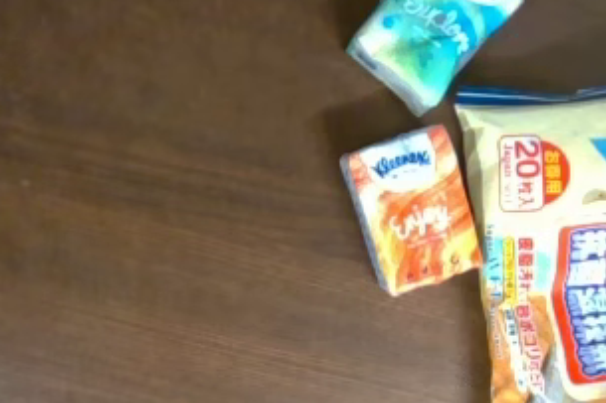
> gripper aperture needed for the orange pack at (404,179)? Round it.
Probably around 0.05 metres.
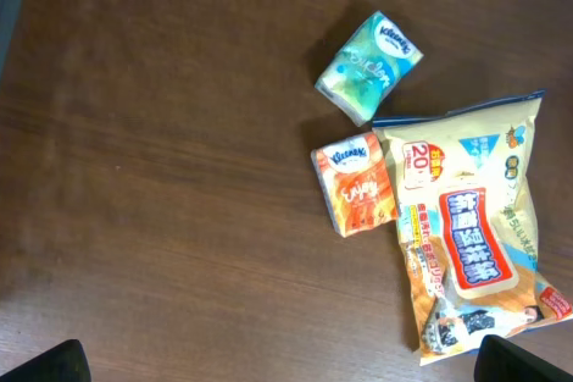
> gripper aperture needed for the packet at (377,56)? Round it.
Probably around 0.05 metres.
